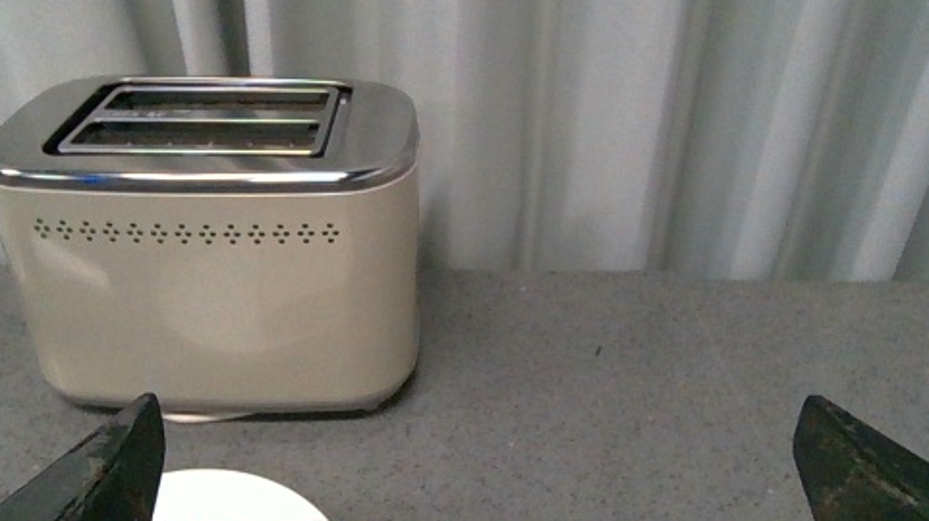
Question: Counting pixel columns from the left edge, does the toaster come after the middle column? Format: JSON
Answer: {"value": "no"}

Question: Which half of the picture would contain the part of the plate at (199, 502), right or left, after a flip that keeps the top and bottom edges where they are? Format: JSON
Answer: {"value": "right"}

